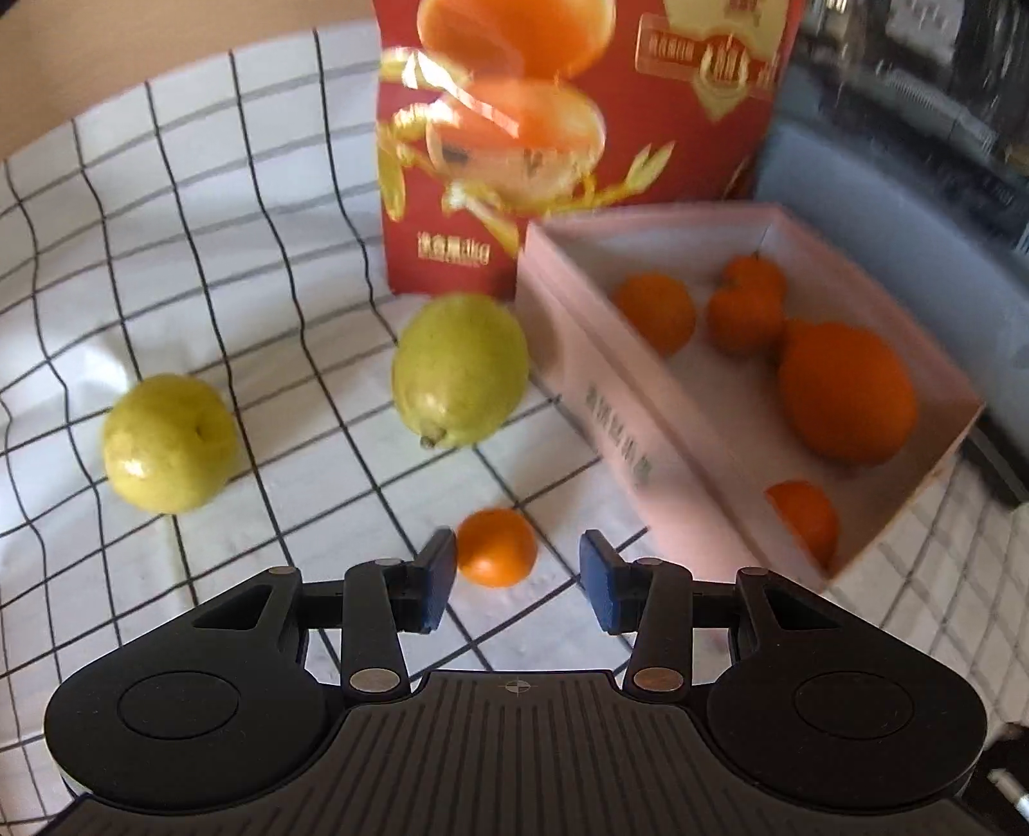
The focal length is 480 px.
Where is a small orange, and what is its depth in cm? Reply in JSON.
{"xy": [496, 546], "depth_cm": 16.2}
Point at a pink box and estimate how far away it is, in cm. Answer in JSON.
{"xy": [618, 444], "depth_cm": 19.4}
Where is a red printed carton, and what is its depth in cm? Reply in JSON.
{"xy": [579, 141], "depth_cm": 20.1}
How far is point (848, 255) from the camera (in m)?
0.27
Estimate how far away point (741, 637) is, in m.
0.07
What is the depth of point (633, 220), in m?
0.23
